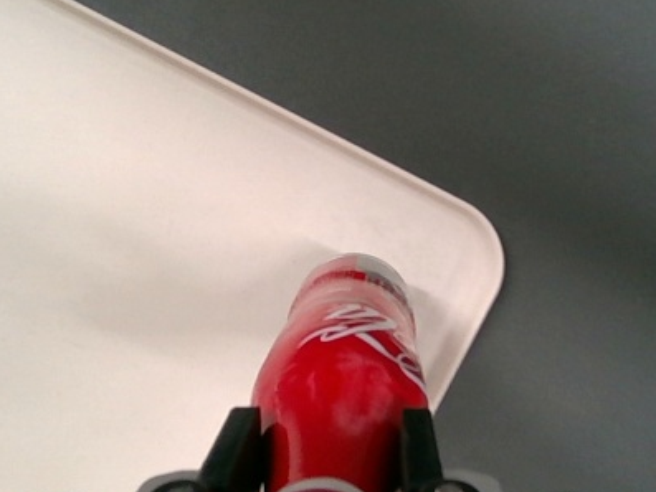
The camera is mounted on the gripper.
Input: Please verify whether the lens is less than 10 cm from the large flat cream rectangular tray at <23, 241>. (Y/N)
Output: N.
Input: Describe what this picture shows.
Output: A gripper's two black fingers are on either side of a red bottle with white script lettering, over a cream tray on a dark grey surface.
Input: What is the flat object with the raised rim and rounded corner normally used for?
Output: Holding or carrying items
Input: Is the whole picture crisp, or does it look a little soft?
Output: A little soft
